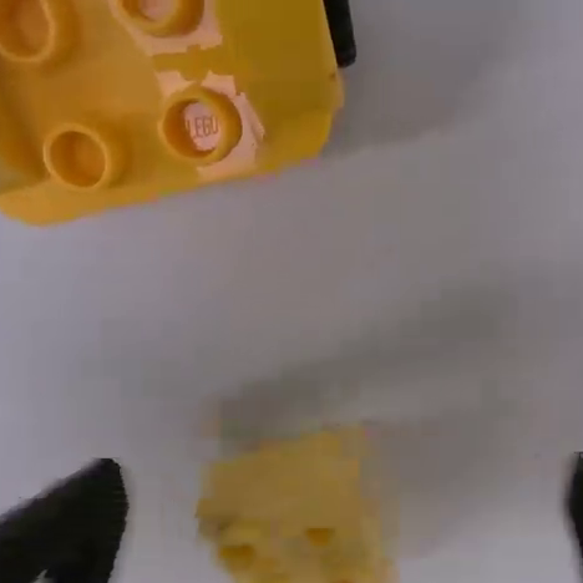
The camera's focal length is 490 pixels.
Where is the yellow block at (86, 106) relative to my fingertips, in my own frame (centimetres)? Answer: left 3.5, up 6.8, back 0.1
